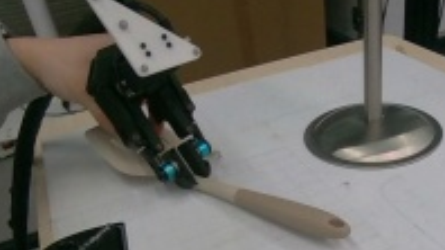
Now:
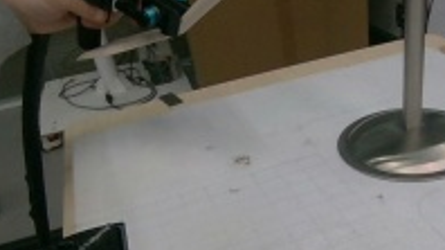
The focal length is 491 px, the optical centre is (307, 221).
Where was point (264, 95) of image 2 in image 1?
[230, 94]
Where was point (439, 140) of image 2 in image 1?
[398, 131]
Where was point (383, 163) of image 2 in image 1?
[347, 153]
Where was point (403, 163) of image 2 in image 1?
[366, 152]
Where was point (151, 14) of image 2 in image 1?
moved
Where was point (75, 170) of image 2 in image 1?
[46, 169]
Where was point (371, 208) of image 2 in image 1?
[339, 194]
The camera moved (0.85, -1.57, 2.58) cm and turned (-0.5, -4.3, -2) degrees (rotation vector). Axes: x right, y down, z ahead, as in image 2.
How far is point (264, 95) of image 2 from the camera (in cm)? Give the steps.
Same point in image 1: (230, 94)
Lens distortion: small
Corrected for the turn = (230, 94) rotated by (0.5, 4.3, 2) degrees = (272, 89)
Shift in x = 272 - 264 = 8 px, too small to triangulate
Depth ≈ 63.8 cm
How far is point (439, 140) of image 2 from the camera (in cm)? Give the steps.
Same point in image 1: (398, 131)
Lens distortion: small
Corrected for the turn = (398, 131) rotated by (0.5, 4.3, 2) degrees = (440, 129)
Shift in y = 129 - 140 = -11 px
Pixels from centre = 129 - 221 = -92 px
Depth = (focal length × move down - pixels from centre × move ahead) / shift = (491 × (-1.57) - (-92) × 2.58) / (-11) = (-770.87 - (-237.36)) / (-11) = -533.51 / (-11) = 48.5 cm
